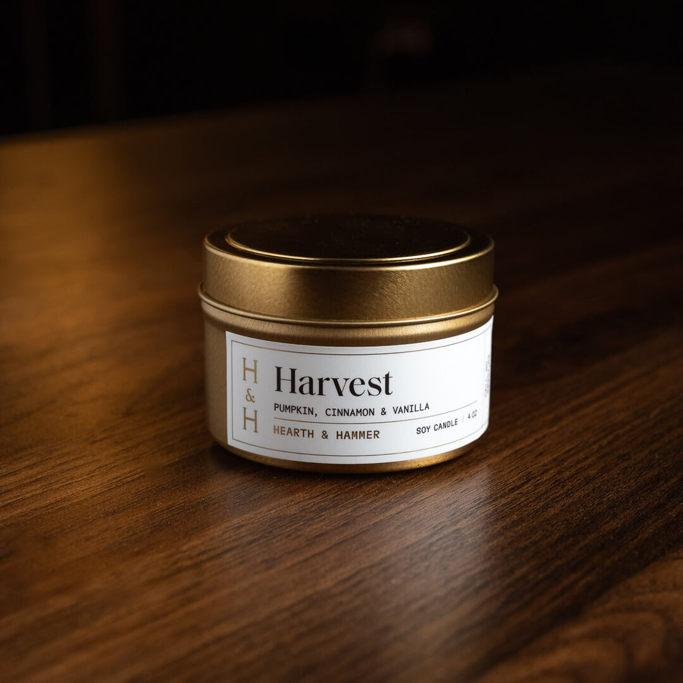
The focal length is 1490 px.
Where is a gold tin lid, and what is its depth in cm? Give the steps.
Location: (347, 269)
Endpoints: (204, 269), (491, 271)
Span in pixels = √((491 - 204)² + (271 - 269)²) = 287 px
Real span ≈ 7.4 cm
Depth = focal length × real span / span in pixels = 1490 × 7.4 / 287 = 38.4 cm
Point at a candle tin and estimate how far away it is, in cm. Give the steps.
Location: (347, 341)
Endpoints: (205, 341), (490, 339)
Span in pixels = √((490 - 205)² + (341 - 339)²) = 285 px
Real span ≈ 7.4 cm
Depth = focal length × real span / span in pixels = 1490 × 7.4 / 285 = 38.7 cm
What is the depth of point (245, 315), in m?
0.387
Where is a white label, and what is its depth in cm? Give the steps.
Location: (357, 398)
Endpoints: (227, 404), (487, 392)
Span in pixels = √((487 - 227)² + (404 - 392)²) = 260 px
Real span ≈ 6.8 cm
Depth = focal length × real span / span in pixels = 1490 × 6.8 / 260 = 39.0 cm
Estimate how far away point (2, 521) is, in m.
0.372
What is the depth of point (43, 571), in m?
0.348
